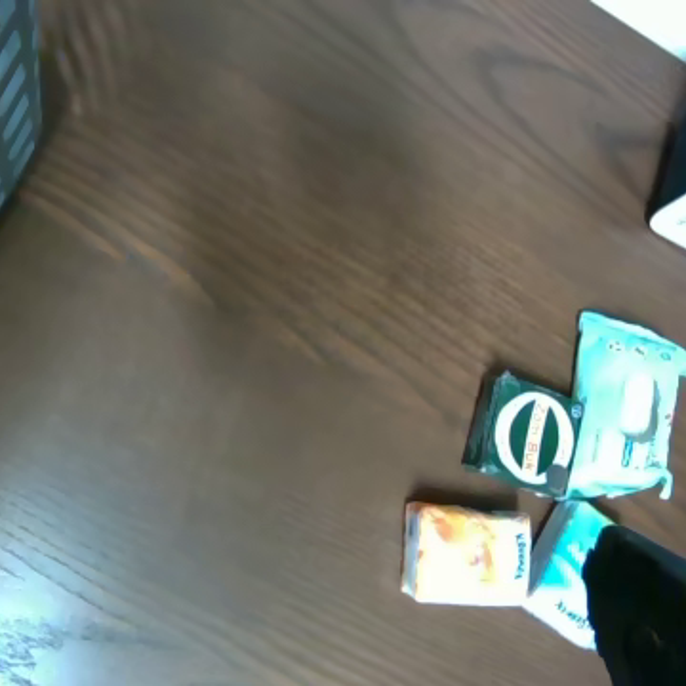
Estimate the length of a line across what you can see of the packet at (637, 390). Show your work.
Real span ≈ 11.3 cm
Opposite edges: (629, 493), (643, 328)
Apparent span = √((643 − 629)² + (493 − 328)²) = 166 px
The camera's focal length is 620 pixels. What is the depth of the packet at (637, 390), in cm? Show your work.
Depth = focal length × real span / apparent span = 620 × 11.3 / 166 = 42.2 cm
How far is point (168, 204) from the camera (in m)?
0.373
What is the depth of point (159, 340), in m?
0.361
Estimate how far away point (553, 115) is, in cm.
44.8
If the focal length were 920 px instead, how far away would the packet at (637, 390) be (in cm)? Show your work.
Depth = focal length × real span / apparent span = 920 × 11.3 / 166 = 62.6 cm
